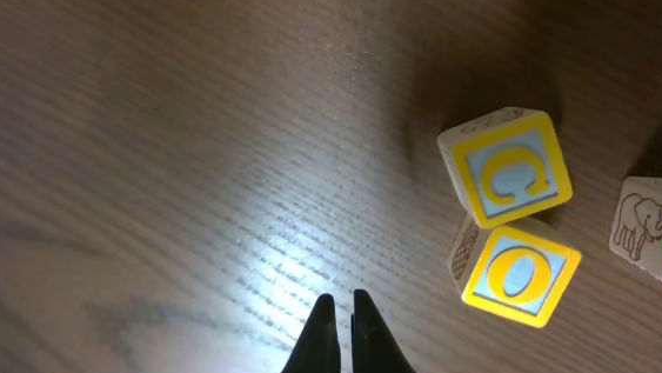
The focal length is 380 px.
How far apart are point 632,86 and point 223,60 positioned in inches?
5.94

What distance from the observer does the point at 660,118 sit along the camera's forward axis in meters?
0.135

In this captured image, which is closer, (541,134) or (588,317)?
(541,134)

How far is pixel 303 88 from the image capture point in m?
0.149

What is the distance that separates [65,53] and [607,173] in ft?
0.724

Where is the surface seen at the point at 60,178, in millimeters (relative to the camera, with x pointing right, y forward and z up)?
(-122, 171, 4)

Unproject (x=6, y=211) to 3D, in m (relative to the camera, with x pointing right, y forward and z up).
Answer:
(-0.153, 0.179, -0.012)

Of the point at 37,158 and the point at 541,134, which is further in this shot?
the point at 37,158

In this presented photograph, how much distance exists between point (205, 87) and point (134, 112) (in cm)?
3.3

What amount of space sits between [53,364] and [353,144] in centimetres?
19.2

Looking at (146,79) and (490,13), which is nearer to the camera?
(490,13)

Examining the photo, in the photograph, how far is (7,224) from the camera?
0.590 ft

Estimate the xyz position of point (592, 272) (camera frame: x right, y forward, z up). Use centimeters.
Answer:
(10.4, 15.0, -3.4)

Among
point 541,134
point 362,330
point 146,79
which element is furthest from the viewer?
point 146,79

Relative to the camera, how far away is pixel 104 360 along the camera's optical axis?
0.626ft

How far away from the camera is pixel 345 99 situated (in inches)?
5.81

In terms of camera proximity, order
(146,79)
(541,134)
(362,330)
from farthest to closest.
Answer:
(146,79) → (541,134) → (362,330)

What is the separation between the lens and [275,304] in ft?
0.562

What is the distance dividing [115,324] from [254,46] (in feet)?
0.484

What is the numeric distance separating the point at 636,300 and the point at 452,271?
7.3cm

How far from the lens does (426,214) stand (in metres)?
0.154

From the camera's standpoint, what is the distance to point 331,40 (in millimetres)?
143

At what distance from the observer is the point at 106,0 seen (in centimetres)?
15.1
